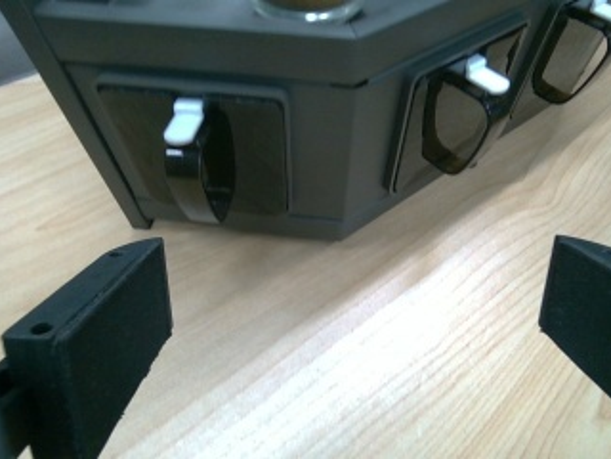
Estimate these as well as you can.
Input: What is the distance between the tray at 306,58 and point 505,102, measured point to point? A rough figure will do.
Output: Approximately 91 millimeters.
Input: Which has the larger distance to the camera, the tray at 306,58 or point 505,102?
Output: Point 505,102.
Input: Pick the nearer of point 440,100 and point 132,222.
Output: Point 440,100.
Input: Checking: how far is point 602,425 from point 170,406? A rough figure will do.
Output: Approximately 201 millimeters.
Input: Give me the depth of point 29,192. A rough figure will do.
Output: Approximately 272 millimeters.
Input: Could you estimate how far point 602,425 is from the camera? A rough figure will do.
Output: Approximately 189 millimeters.
Input: Using depth, how far is point 132,222 from point 29,192? A rough figure will do.
Output: Approximately 88 millimeters.
Input: From the camera's point of view, is point 170,406 or point 178,71 farther away?
Output: Point 170,406.
